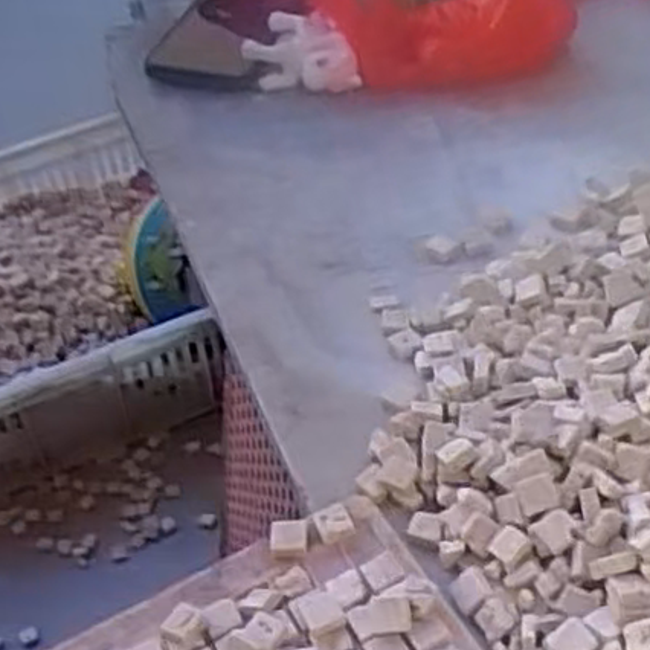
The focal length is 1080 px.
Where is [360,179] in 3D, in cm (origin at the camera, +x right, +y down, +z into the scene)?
(2.2, -9.0, 68.8)

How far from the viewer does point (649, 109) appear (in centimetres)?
72.6

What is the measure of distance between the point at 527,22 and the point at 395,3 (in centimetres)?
9.3

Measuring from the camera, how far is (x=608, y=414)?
1.639 ft

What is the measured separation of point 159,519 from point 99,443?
110mm

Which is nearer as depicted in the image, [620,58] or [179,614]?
[179,614]

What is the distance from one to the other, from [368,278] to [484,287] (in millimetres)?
69

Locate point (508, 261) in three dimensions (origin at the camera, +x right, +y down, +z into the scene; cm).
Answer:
(10.3, -3.5, 61.3)

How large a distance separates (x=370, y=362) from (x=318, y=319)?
0.047m

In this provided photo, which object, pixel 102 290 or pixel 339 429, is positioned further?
pixel 102 290

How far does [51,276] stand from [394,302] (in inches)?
24.92

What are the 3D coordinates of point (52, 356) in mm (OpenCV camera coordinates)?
(-271, 32, 1079)

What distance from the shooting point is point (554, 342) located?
55.8 centimetres

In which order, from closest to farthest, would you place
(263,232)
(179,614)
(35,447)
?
(179,614)
(263,232)
(35,447)

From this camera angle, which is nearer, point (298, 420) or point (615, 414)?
point (615, 414)

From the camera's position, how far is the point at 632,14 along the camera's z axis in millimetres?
813

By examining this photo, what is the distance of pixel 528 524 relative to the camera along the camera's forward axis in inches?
18.44

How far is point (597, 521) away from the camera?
1.500ft

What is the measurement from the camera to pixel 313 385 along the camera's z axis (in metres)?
0.566

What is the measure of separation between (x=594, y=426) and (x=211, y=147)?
34.3 cm

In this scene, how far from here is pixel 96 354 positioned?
106.0 cm

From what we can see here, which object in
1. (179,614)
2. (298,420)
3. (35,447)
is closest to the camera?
(179,614)

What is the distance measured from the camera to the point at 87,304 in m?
1.135
